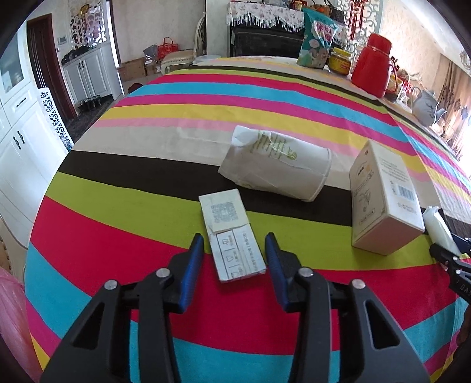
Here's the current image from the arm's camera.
Query: Looking at the crumpled cup located at 277,165, how wide is it (cm)? Return JSON.
Result: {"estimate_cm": 4.9}
Query: For the striped tablecloth located at 118,206 and the small flat pack located at 230,233, whose distance to the camera is larger? Return JSON.
Result: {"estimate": "striped tablecloth"}
Query: i need the depth for the crumpled cup located at 277,165
I need it in cm. Return JSON.
Result: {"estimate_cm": 13.7}
